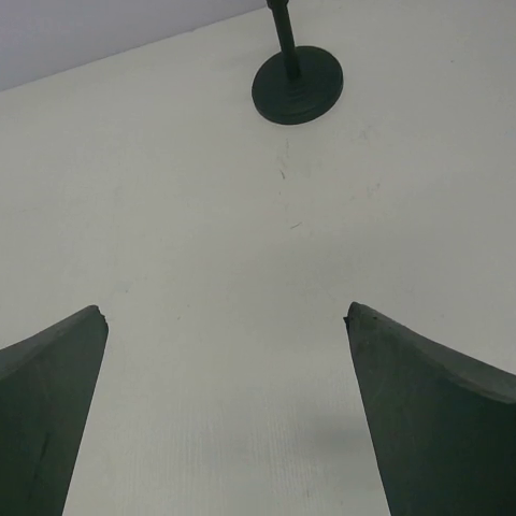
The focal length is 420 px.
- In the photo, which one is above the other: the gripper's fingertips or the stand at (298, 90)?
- The stand at (298, 90).
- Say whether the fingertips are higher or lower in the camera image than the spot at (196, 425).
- Higher.
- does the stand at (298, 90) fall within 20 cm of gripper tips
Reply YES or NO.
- NO.
